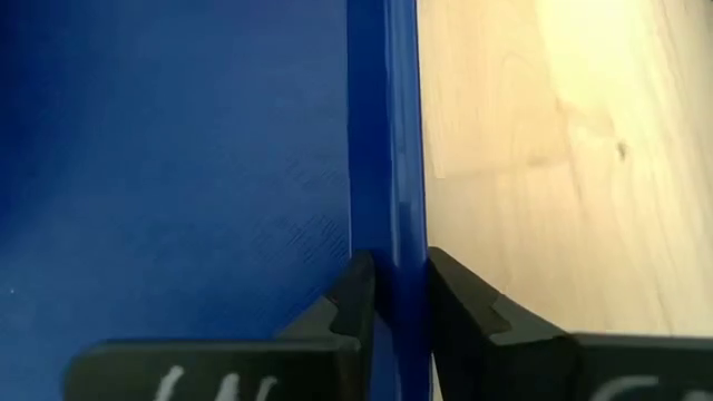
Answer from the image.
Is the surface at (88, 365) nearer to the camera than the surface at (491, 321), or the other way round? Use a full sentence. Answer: Of the surface at (491, 321) and the surface at (88, 365), nearest the camera position is the surface at (88, 365).
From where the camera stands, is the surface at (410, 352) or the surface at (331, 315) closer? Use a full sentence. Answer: Of the surface at (410, 352) and the surface at (331, 315), the camera is closer to the surface at (331, 315).
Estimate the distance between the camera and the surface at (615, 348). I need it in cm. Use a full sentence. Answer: The estimated depth of the surface at (615, 348) from the camera is 3.4 centimeters.
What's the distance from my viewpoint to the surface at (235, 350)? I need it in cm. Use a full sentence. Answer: From the viewpoint of this photo, the surface at (235, 350) is 3.5 centimeters away.
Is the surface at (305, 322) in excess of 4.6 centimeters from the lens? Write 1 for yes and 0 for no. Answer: 1
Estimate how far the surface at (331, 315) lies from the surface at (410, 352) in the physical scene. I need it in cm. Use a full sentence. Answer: The real-world distance between the surface at (410, 352) and the surface at (331, 315) is approximately 3.3 centimeters.
